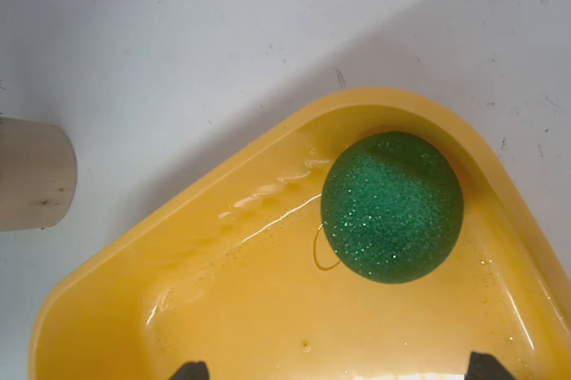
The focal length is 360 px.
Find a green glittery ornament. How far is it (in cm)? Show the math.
Position in the image: (392, 207)
Edges: (331, 246), (453, 170)
Apparent size = √((453 − 331)² + (246 − 170)²) = 144 px
True size ≈ 5.4 cm
Depth = focal length × true size ÷ apparent size = 360 × 5.4 ÷ 144 = 13.5 cm
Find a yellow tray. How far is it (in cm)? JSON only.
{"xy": [274, 313], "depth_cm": 20.2}
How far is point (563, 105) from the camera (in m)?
0.160
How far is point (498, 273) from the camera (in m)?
0.162
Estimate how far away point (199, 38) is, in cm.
23.1
